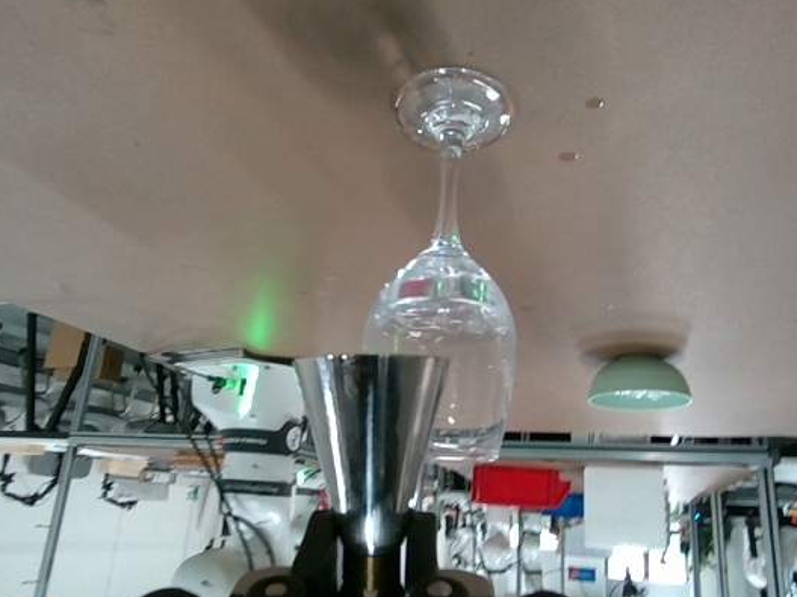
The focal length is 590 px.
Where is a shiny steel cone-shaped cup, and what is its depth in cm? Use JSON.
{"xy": [371, 404], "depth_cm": 13.9}
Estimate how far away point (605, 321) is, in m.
0.663
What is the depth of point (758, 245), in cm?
46.9
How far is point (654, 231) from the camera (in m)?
0.458
